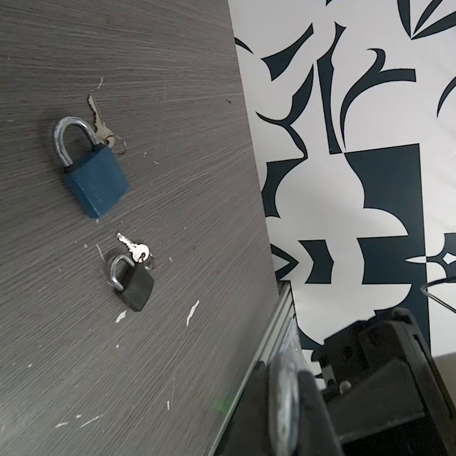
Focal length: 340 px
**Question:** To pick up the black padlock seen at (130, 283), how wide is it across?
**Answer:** 45 mm

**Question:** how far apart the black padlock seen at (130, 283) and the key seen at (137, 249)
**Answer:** 32 mm

